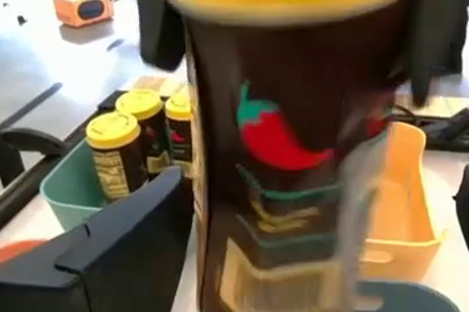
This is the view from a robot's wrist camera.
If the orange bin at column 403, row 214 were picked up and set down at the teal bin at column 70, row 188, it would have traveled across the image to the left.
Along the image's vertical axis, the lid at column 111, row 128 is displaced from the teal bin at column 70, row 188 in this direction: up.
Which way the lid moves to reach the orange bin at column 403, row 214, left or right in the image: right.
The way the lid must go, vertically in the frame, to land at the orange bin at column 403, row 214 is down.
